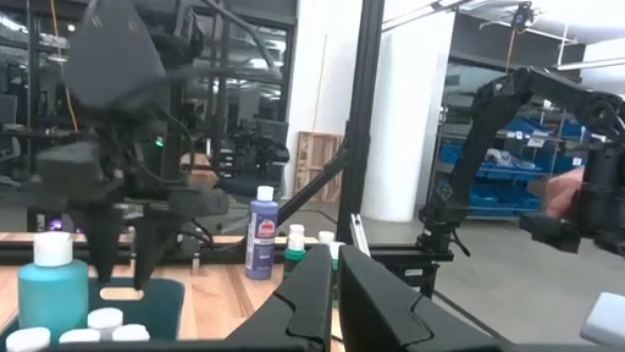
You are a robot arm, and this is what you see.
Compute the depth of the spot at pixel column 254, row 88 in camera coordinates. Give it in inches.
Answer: roughly 150.6 inches
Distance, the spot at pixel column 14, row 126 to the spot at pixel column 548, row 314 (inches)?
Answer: roughly 176.2 inches
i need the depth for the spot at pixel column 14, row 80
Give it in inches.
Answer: roughly 137.5 inches
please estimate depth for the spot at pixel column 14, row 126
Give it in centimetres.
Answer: roughly 343.7 centimetres
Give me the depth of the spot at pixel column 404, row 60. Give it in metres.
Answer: roughly 3.902 metres
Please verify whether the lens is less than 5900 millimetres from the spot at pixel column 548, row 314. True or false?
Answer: true
